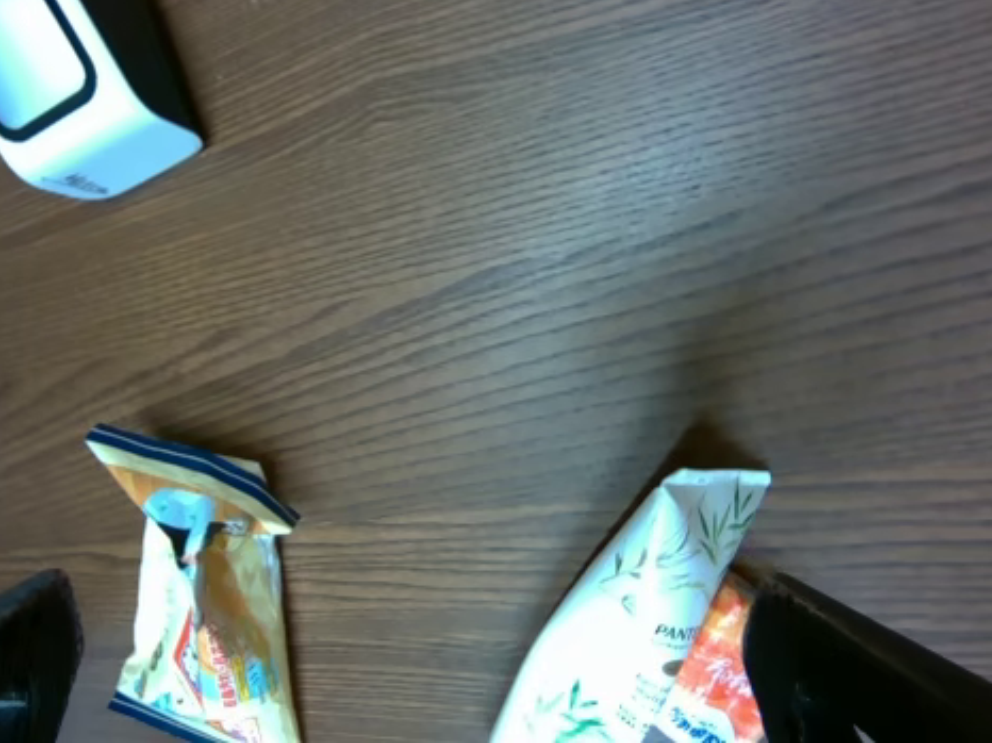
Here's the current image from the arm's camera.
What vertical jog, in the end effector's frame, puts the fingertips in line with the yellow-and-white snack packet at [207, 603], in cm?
Down by 19 cm
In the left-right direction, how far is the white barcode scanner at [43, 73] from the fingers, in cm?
Left by 17 cm
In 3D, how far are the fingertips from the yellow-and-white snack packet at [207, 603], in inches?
12 in
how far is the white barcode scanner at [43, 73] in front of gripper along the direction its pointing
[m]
0.27 m
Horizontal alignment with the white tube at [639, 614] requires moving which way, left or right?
Right
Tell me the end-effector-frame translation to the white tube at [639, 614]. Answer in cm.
Right by 9 cm, down by 14 cm and forward by 14 cm
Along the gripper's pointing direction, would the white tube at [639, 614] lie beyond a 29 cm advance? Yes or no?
No
